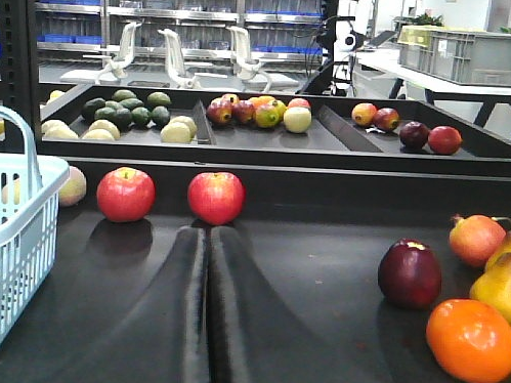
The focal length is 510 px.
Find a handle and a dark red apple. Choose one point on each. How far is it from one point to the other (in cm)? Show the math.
Handle: pixel (32, 175), depth ≈ 55.1 cm
Dark red apple: pixel (410, 269), depth ≈ 62.5 cm
Difference across the image ≈ 45.4 cm
Depth difference = 62.5 − 55.1 = 7.4 cm
Straight-line distance = √(difference across the image² + depth difference²) = √(45.4² + 7.4²) = 46.0 cm
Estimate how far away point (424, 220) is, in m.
0.932
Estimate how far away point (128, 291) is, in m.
0.658
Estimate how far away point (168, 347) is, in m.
0.070
